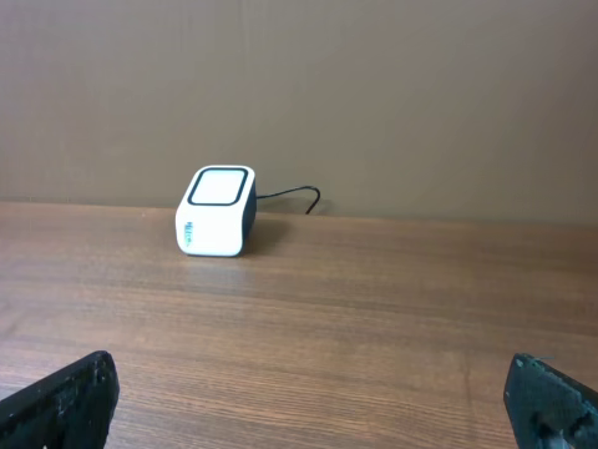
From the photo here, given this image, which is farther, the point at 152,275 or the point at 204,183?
the point at 204,183

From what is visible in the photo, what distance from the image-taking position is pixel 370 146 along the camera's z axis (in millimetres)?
588

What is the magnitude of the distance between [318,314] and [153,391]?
16.7cm

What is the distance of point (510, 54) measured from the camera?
501 millimetres

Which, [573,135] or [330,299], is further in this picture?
[573,135]

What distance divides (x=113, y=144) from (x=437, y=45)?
52.0 centimetres

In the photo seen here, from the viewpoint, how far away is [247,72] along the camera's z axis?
58.1cm

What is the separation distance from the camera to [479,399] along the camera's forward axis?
0.310 meters

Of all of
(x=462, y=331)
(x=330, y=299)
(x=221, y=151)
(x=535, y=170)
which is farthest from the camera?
(x=221, y=151)

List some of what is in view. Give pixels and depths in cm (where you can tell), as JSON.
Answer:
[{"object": "scanner", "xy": [219, 208], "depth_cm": 51.7}, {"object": "black cable", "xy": [304, 187]}]

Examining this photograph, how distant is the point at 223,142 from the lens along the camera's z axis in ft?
2.077

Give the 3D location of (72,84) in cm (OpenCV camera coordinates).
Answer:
(-35.6, -22.1, 64.3)

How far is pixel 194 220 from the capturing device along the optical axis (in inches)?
20.33

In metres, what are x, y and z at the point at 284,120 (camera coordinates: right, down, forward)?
(-0.021, -0.154, 0.599)

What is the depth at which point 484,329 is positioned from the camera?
1.251 ft

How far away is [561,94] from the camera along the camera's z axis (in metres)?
0.508

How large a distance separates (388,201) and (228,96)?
11.28 inches

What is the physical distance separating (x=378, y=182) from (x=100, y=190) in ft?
1.575
